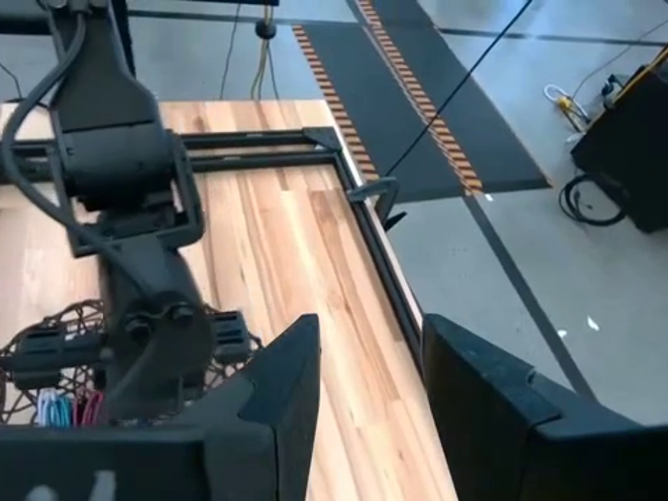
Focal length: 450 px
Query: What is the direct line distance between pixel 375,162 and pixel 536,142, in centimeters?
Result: 105.8 centimeters
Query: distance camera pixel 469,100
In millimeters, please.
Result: 2722 millimeters
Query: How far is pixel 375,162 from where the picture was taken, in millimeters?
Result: 2193 millimeters
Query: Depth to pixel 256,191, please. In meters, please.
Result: 0.754 meters
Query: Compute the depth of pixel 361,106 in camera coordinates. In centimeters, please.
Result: 243.5 centimeters
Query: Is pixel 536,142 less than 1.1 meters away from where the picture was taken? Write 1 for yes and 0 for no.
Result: 0
